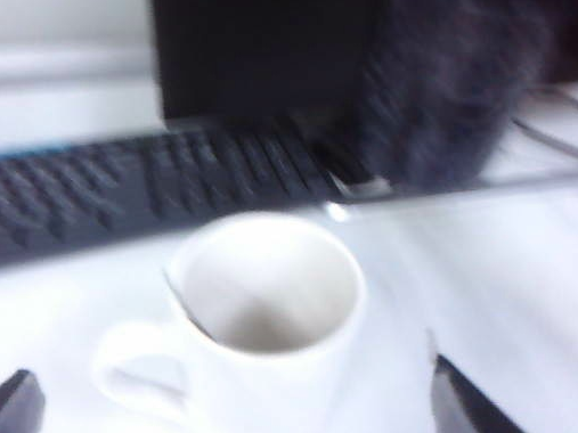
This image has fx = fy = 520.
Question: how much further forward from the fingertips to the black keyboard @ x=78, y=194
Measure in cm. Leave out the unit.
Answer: 29.0

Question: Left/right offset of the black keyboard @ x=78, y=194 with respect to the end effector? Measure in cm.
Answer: left by 15.7

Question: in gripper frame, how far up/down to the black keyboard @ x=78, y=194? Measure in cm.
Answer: down by 13.8

